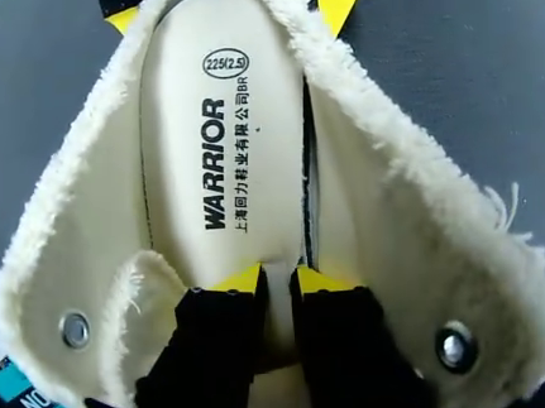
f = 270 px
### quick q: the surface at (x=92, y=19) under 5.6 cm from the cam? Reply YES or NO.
NO

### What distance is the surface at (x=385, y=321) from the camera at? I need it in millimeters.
65 mm

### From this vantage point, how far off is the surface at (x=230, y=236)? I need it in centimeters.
10.1 cm

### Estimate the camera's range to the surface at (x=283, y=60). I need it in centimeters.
8.5 cm

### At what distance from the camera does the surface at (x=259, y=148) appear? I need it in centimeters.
9.3 cm

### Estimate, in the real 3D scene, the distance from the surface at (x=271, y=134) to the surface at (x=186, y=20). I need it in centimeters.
5.7 cm

